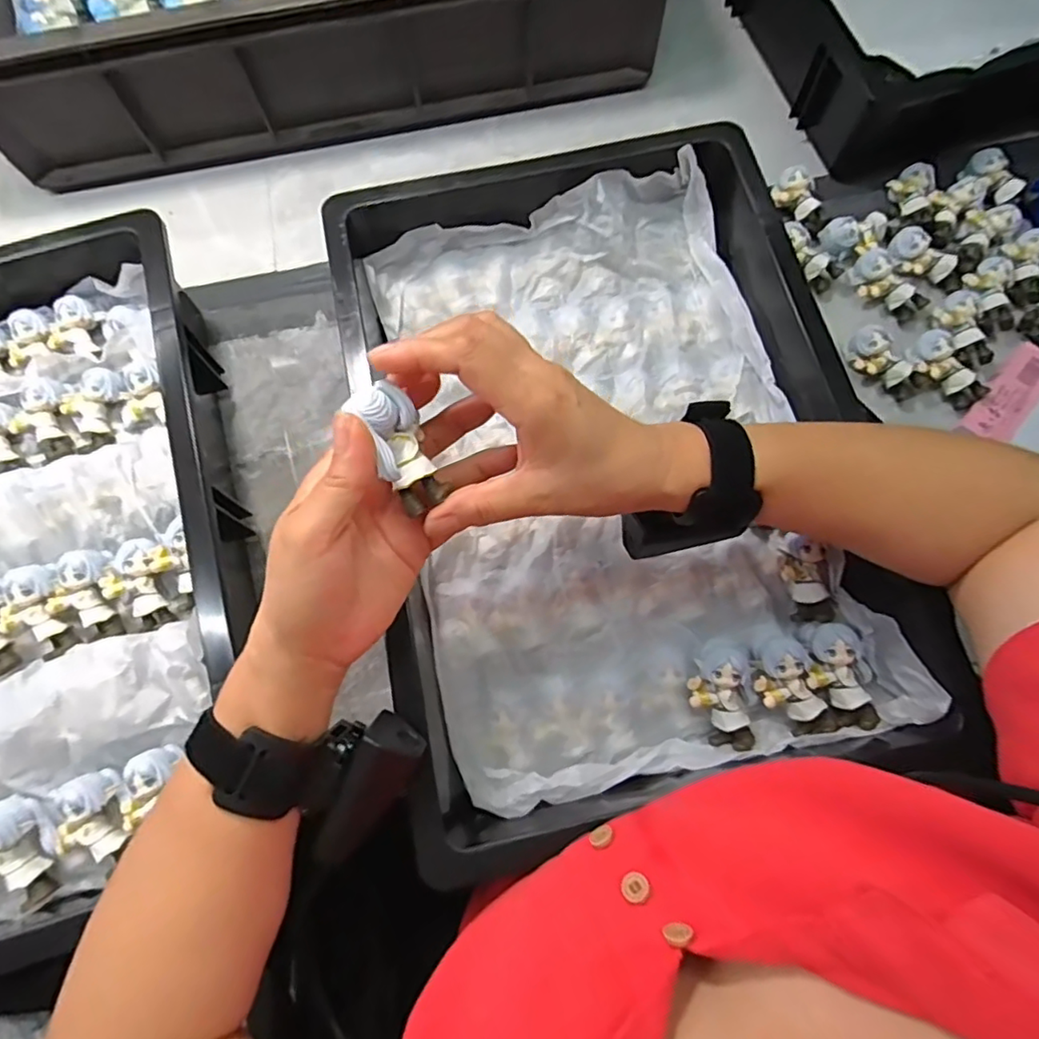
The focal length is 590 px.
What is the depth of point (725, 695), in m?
0.342
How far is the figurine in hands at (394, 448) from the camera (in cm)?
26.4
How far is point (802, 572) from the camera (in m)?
0.368
